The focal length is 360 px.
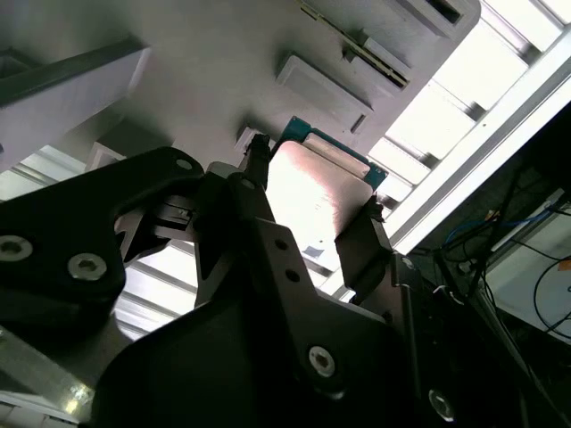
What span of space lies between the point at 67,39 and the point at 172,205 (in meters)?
0.16

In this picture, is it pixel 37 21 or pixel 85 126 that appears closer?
pixel 37 21

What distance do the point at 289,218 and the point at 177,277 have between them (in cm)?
18.7

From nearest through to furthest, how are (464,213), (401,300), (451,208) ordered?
1. (401,300)
2. (451,208)
3. (464,213)

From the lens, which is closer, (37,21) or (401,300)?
(401,300)

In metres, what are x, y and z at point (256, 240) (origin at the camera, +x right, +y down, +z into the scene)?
(-0.006, 0.007, 0.084)

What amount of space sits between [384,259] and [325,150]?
45 millimetres

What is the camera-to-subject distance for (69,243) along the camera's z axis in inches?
2.61

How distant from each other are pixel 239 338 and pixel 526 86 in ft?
0.76

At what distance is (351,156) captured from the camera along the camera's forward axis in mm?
137

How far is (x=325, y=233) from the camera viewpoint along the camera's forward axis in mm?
152

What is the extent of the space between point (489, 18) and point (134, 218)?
0.21 metres

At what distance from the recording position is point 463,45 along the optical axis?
0.20 meters

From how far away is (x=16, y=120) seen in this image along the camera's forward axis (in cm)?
11.0

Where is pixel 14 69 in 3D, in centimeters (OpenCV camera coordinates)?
(-14.8, -7.8, 19.2)

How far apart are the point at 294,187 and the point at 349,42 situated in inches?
3.25

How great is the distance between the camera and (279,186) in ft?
0.46

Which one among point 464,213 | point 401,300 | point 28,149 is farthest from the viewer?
point 464,213

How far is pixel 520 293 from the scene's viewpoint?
1.27 m

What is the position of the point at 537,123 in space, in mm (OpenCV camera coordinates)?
(160, -56, 220)

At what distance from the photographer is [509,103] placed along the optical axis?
0.704 ft

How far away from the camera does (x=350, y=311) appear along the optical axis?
0.283ft

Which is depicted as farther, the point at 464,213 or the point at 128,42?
the point at 464,213
